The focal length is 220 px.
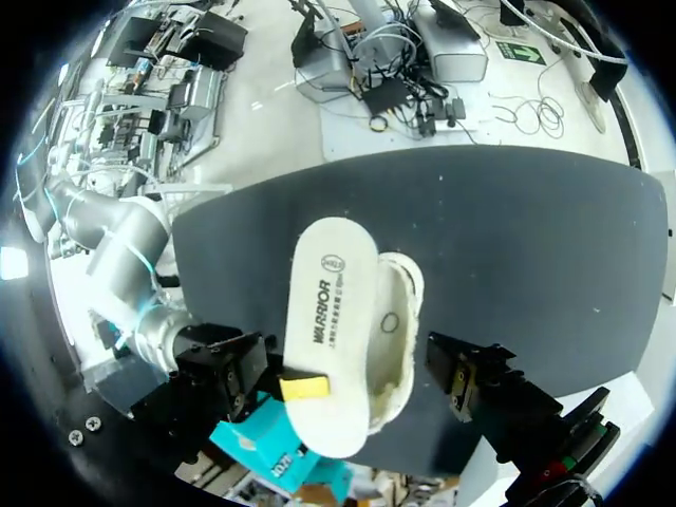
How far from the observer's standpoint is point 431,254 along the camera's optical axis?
248 millimetres

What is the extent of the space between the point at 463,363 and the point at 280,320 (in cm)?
34.8

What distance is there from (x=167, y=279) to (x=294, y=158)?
0.955 m

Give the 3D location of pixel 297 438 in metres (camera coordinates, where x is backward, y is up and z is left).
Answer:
(-0.373, -0.403, 0.104)

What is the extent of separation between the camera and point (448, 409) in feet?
0.893

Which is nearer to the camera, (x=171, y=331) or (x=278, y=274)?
(x=171, y=331)

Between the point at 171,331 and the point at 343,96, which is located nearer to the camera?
the point at 171,331

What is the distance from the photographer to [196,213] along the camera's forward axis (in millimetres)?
431

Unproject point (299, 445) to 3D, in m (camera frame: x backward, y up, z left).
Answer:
(-0.376, -0.431, 0.102)

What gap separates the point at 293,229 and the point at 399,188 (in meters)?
0.163

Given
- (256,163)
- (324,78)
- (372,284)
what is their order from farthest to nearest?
(256,163) > (324,78) > (372,284)

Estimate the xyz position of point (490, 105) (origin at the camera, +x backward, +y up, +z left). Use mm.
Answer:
(-623, 657, -627)

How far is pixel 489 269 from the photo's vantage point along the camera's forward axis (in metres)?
0.221

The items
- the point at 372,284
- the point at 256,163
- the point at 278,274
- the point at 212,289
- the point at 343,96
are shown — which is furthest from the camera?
the point at 256,163

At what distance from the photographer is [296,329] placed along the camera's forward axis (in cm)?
17.0

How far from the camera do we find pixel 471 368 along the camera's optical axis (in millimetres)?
61

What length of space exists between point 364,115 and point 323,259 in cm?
93.7

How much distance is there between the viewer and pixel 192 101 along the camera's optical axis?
1.048 meters

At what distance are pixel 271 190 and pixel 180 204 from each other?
1.715 m

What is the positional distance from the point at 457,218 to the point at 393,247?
86 mm

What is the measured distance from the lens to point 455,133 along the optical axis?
0.714 m

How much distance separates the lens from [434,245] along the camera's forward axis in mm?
244

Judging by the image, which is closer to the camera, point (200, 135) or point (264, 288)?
point (264, 288)
